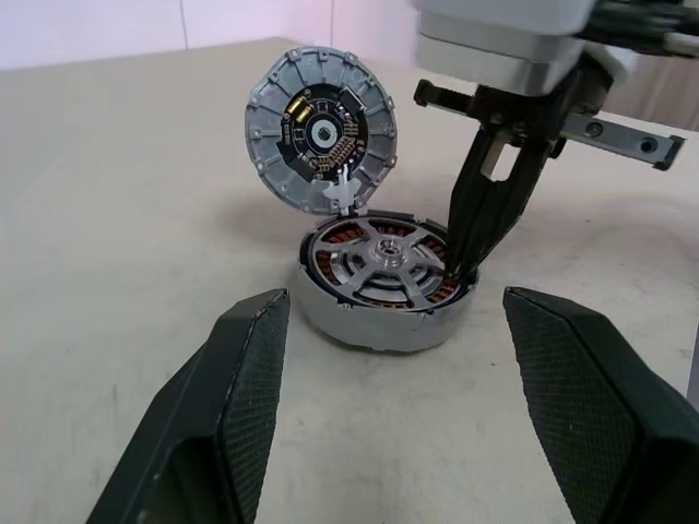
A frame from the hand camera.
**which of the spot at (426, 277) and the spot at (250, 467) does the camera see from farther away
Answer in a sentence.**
The spot at (426, 277) sits farther back.

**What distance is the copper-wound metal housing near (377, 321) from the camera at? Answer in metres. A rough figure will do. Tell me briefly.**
Around 0.20m.

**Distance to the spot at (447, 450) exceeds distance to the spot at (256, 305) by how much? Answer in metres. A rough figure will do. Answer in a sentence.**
The spot at (447, 450) sits 0.09m further back.

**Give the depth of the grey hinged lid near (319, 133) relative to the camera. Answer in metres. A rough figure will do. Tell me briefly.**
0.23m or so.

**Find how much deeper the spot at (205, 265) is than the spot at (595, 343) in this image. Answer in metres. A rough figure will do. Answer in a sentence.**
The spot at (205, 265) sits 0.18m further back.

